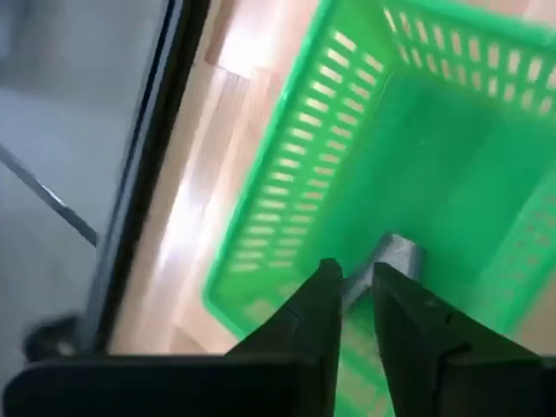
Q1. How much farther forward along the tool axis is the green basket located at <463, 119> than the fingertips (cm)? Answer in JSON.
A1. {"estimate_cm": 11.1}

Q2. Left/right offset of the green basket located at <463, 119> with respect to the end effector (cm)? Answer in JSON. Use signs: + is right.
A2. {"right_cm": 6.6}

